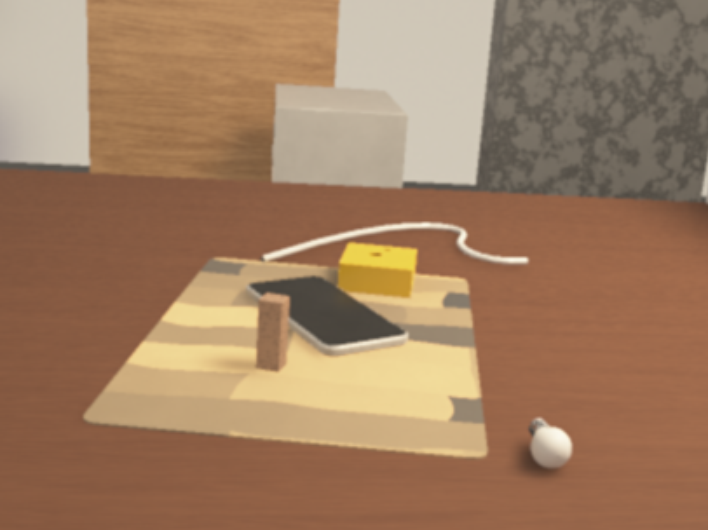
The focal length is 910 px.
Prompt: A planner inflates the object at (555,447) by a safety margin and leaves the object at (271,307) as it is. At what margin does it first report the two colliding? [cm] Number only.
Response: 18.3

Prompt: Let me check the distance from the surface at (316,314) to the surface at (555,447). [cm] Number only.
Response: 26.4

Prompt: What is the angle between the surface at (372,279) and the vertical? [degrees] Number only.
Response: 0

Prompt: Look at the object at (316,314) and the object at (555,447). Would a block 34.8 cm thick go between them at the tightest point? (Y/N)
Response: N

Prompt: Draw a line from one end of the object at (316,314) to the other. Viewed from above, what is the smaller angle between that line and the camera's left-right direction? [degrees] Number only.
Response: 60

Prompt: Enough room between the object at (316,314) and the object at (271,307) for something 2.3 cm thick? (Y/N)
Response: Y

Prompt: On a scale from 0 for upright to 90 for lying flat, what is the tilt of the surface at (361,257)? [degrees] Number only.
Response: 89

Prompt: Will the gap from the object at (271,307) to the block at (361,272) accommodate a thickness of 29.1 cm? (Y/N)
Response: N

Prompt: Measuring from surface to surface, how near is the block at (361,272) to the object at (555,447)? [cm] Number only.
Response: 26.5

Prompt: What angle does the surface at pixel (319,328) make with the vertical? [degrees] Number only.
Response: 89

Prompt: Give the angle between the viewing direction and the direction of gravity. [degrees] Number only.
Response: 73

